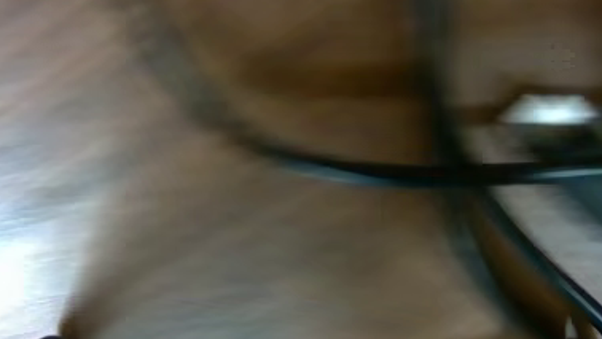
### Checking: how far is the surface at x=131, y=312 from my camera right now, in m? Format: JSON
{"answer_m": 0.098}

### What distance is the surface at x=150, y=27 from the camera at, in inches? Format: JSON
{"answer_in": 3.3}

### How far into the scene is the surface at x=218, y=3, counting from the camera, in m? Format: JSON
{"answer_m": 0.083}

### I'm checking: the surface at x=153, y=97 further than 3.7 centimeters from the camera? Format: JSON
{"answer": true}

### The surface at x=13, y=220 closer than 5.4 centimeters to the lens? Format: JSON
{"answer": false}

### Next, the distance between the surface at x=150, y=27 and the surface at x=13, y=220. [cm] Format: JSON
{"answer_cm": 4.3}

